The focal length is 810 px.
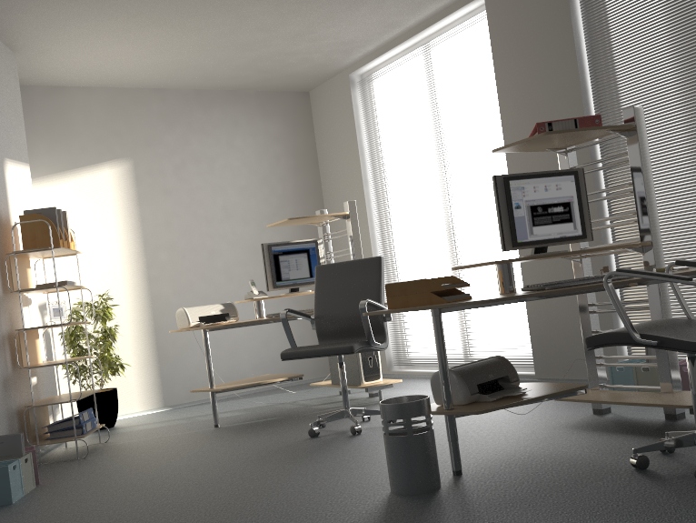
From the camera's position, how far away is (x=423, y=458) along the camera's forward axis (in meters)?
3.18

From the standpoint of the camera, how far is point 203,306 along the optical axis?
6.03m

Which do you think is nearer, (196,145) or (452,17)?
(452,17)

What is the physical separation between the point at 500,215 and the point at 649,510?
1714 millimetres

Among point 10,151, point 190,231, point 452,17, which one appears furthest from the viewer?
point 190,231

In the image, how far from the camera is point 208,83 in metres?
7.70

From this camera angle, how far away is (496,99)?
20.8 ft

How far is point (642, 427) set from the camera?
389cm

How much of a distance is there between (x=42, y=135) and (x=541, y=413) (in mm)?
4924

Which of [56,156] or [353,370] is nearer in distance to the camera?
[353,370]

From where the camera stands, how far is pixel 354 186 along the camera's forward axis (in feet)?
25.9

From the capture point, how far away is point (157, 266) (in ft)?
24.5

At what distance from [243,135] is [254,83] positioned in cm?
52

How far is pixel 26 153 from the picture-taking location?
620 centimetres

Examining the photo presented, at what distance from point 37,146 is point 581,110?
4563 millimetres

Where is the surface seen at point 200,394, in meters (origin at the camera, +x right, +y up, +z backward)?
(-1.39, -1.25, -7.55)

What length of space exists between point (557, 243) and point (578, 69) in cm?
186

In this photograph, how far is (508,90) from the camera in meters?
5.96

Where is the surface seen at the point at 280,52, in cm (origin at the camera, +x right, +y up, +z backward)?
(-59, 181, -705)

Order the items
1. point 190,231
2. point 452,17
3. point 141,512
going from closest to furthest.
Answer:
point 141,512 < point 452,17 < point 190,231

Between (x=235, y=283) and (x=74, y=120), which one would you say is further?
(x=235, y=283)

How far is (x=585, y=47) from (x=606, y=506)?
358cm

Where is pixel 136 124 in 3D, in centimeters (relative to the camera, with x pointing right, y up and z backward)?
(-196, 127, -751)
